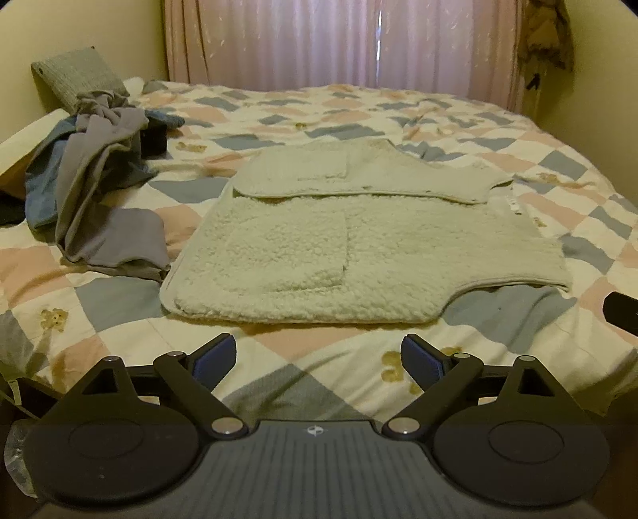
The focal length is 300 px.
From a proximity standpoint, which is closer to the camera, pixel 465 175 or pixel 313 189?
pixel 313 189

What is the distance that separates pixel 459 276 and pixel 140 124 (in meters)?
0.598

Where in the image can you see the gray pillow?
(76, 76)

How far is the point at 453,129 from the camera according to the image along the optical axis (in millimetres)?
864

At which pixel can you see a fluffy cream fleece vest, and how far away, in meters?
[359, 248], 0.343 meters

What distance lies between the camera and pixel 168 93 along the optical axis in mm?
1032

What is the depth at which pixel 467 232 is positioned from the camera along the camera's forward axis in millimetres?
380

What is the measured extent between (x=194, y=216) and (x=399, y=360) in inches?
14.33

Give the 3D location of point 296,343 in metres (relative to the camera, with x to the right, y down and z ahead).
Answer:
(-0.020, 0.067, 0.273)

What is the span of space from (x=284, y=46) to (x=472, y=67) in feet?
4.444

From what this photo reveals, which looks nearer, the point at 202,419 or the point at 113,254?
the point at 202,419

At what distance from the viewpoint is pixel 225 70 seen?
1727 mm

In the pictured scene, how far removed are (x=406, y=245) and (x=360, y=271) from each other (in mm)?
80

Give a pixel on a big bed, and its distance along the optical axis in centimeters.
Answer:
(499,132), 80.8 centimeters

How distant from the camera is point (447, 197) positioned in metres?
0.428

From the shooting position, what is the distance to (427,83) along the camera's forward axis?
172.1 cm

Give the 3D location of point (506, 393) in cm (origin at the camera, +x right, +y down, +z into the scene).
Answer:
(5.1, 3.4, 6.5)

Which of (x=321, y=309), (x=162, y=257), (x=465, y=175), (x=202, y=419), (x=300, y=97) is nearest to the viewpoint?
(x=202, y=419)

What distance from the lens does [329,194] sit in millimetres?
435

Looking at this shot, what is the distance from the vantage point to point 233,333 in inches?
11.21
